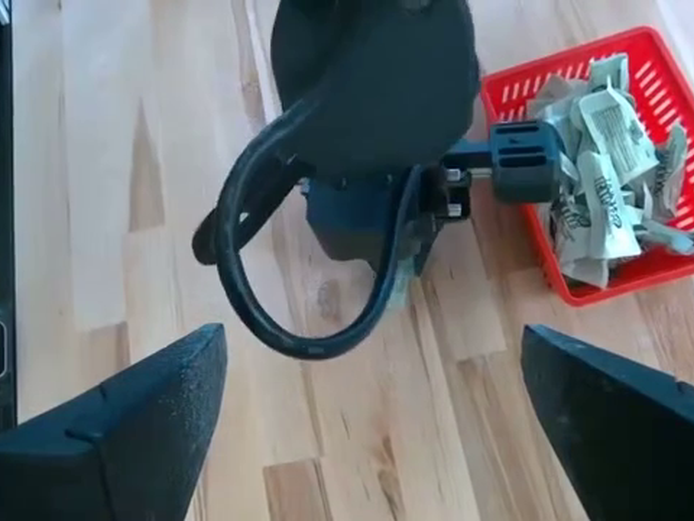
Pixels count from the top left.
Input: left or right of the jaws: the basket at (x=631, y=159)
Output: Pretty sure it's right.
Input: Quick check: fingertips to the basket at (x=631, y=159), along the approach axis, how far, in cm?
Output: Around 17.8 centimetres forward.
